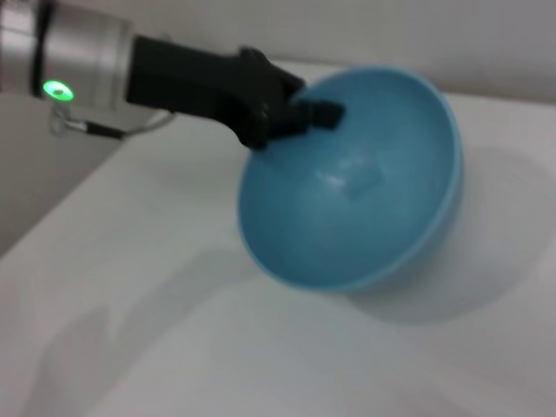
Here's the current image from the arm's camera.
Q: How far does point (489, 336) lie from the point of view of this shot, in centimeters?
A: around 36.6 cm
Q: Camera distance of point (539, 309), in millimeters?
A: around 363 mm
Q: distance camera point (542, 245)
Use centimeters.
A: around 39.0 cm
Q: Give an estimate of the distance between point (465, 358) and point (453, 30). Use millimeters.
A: around 270 mm
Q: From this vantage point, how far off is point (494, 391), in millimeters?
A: around 344 mm
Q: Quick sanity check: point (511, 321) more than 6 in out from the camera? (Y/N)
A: Y
